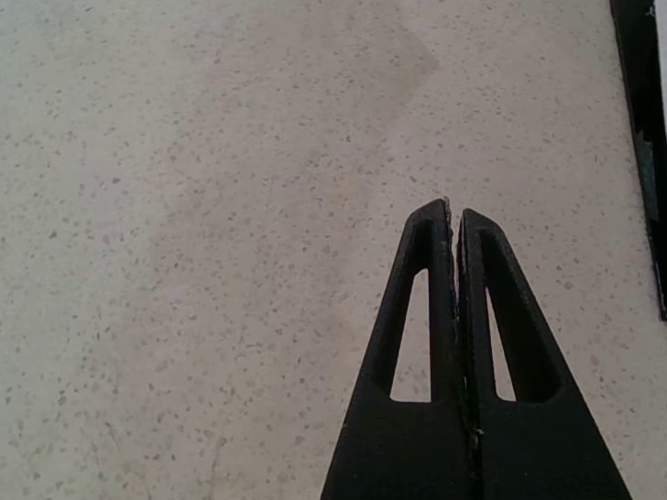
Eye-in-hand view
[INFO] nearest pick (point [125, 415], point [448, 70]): point [125, 415]
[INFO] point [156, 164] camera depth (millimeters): 359
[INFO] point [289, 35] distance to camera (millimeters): 410
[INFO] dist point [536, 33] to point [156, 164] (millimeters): 267
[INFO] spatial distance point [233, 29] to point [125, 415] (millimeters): 263
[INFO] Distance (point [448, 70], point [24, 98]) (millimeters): 271
